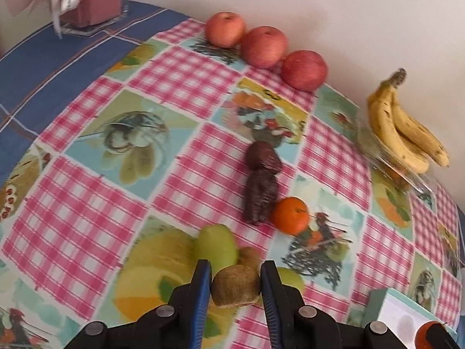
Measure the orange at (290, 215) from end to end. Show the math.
Actual span ≈ 3.9 cm
Endpoints: (274, 207), (308, 224)
Apparent span = √((308 − 274)² + (224 − 207)²) = 38 px
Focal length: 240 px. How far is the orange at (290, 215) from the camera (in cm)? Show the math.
Distance = focal length × actual span / apparent span = 240 × 3.9 / 38 = 24.6 cm
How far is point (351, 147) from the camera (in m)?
0.346
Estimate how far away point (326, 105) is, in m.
0.371
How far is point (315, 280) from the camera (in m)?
0.239
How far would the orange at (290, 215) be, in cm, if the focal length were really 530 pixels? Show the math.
Distance = focal length × actual span / apparent span = 530 × 3.9 / 38 = 54.4 cm
